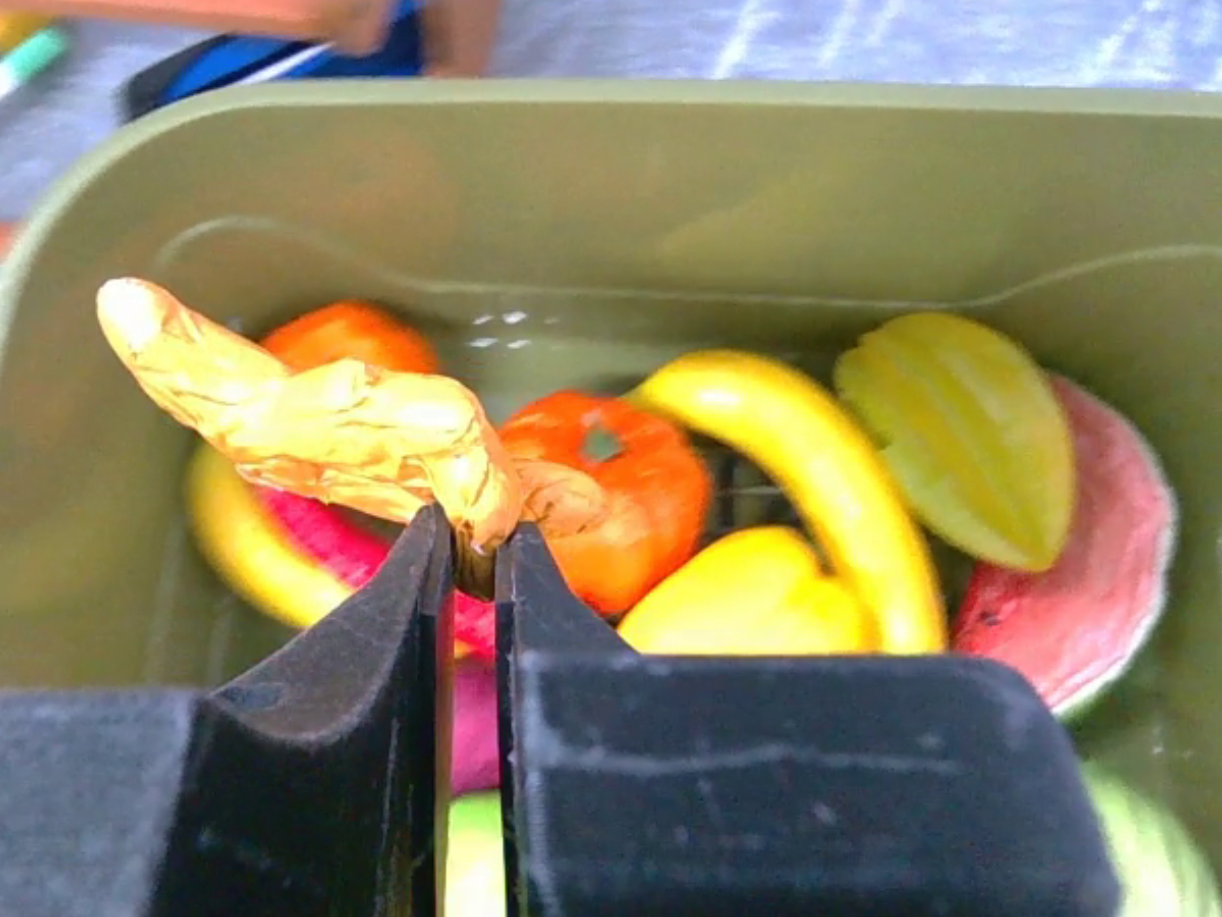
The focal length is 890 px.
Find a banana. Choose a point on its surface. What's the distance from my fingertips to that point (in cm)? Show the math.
Where the fingertips would meet: at (485, 537), depth ≈ 14.9 cm
Banana: at (734, 394), depth ≈ 31.5 cm
Ahead = object depth - fingertip depth = 31.5 - 14.9 = 16.6 cm
Right of the fingertips ≈ 8.2 cm
Down from the fingertips ≈ -3.0 cm
Total distance = √(ahead² + right² + down²) = √(16.6² + 8.2² + (-3.0)²) = 18.8 cm
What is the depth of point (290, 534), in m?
0.303
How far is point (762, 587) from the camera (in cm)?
27.4
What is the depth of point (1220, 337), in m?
0.267
